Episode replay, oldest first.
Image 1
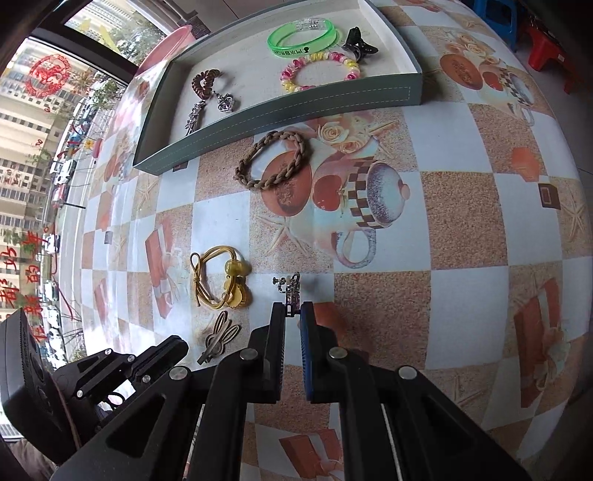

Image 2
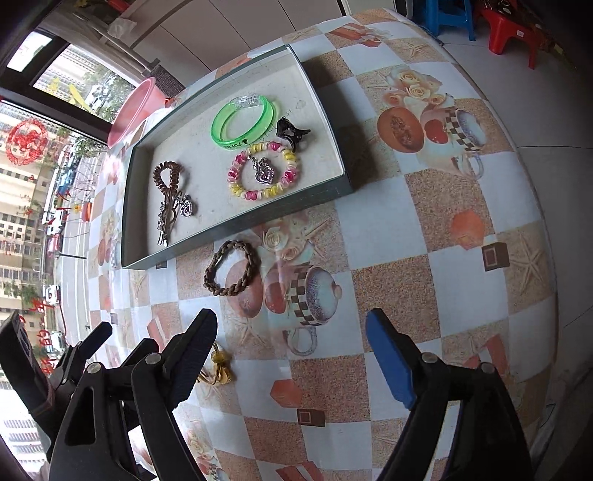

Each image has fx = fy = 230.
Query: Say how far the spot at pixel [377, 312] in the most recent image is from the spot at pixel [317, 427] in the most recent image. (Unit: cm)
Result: 14.4
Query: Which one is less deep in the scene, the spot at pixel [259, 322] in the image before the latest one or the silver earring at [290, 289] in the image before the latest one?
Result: silver earring at [290, 289] in the image before the latest one
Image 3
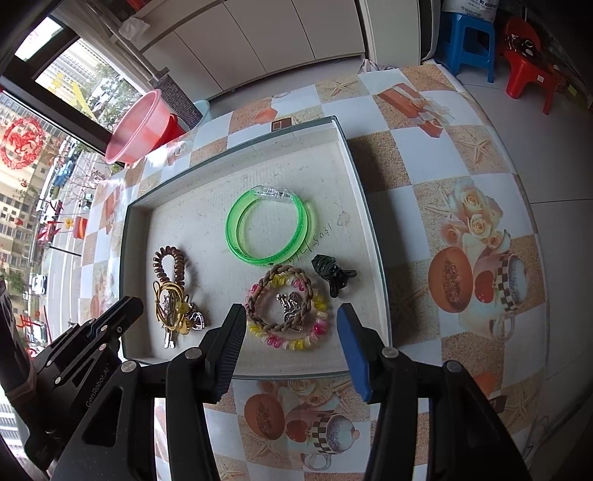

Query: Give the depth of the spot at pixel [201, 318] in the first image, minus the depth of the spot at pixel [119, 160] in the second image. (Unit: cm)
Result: -18.1
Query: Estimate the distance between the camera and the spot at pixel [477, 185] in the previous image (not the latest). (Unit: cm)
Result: 13.3
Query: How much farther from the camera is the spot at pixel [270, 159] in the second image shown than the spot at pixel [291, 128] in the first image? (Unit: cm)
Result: 3.9
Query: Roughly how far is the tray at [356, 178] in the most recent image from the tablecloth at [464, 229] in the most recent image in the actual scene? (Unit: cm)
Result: 10.5
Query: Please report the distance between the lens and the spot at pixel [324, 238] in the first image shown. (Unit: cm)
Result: 15.1
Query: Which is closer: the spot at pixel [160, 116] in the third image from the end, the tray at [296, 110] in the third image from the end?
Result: tray at [296, 110] in the third image from the end
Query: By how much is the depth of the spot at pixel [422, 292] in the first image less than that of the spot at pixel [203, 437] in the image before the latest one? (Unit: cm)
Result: 8.1
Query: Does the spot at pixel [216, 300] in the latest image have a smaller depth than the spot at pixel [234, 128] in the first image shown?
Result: no
